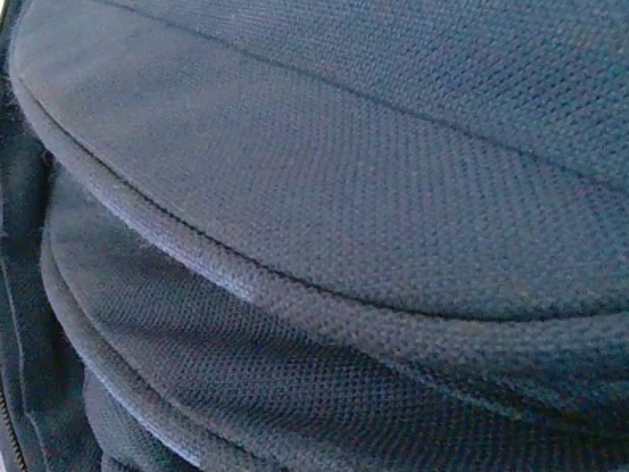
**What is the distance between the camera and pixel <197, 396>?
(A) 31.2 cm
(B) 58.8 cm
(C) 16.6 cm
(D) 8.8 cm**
(D)

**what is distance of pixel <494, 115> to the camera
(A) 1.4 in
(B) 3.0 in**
(B)

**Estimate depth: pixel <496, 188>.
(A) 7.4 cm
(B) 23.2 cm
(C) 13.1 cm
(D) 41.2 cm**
(A)

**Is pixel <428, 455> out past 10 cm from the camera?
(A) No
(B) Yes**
(A)

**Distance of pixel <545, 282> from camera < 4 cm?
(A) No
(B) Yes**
(A)

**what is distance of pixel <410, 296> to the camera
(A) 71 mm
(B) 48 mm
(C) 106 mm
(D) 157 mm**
(A)

